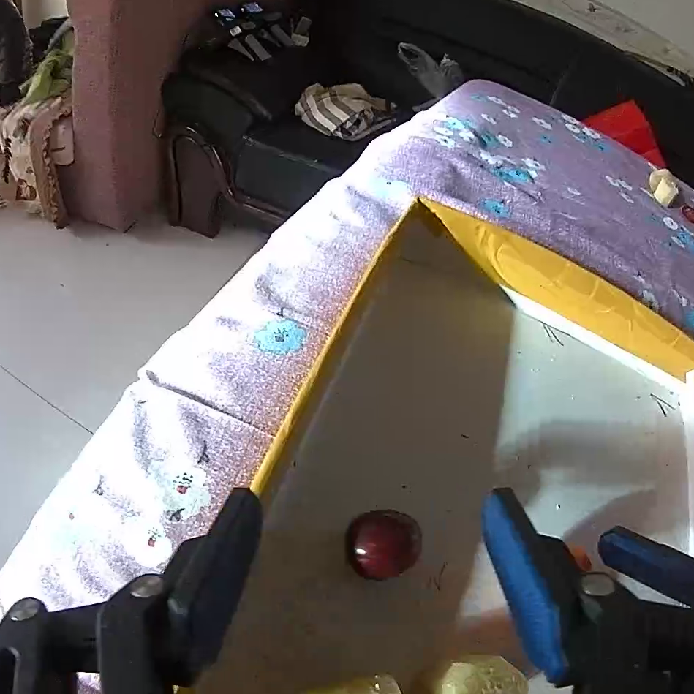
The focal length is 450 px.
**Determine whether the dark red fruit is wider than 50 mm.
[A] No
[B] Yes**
A

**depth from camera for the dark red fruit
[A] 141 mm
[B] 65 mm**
A

